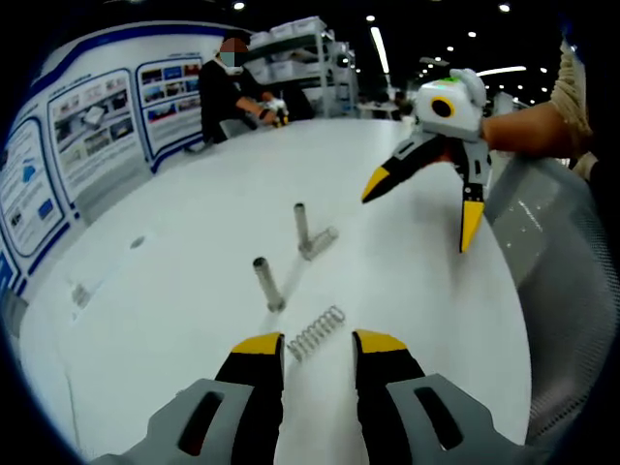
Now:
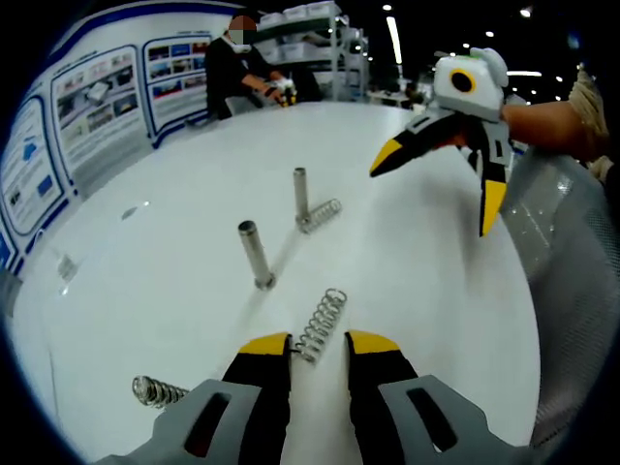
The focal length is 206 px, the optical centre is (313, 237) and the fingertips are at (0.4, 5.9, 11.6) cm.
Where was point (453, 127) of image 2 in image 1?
[437, 148]
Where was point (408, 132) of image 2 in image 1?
[394, 158]
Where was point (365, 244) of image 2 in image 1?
[362, 265]
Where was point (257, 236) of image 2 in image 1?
[269, 270]
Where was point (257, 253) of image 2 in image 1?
[269, 283]
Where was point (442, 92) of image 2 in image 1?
[424, 117]
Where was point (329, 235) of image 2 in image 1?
[329, 260]
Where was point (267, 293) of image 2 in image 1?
[279, 314]
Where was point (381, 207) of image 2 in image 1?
[374, 229]
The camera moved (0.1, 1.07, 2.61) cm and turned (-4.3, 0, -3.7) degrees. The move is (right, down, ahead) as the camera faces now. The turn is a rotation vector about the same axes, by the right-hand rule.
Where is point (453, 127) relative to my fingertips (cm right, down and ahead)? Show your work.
In image 1: (437, 148)
Lens distortion: too large to triangulate
Estimated depth: about 16.4 cm
Right of the camera: about 15.5 cm
Down from the camera: about -12.1 cm
Offset = (right, down, depth) - fingertips = (15.5, -12.1, 16.4) - (0.4, 5.9, 11.6) = (15.1, -18.0, 4.8) cm
Is that point where the fingertips would close? no
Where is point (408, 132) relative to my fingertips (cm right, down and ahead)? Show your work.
In image 1: (394, 158)
Lens distortion: too large to triangulate
Estimated depth: about 18.4 cm
Right of the camera: about 10.2 cm
Down from the camera: about -11.3 cm
Offset = (right, down, depth) - fingertips = (10.2, -11.3, 18.4) - (0.4, 5.9, 11.6) = (9.8, -17.2, 6.8) cm
Is that point where the fingertips would close? no
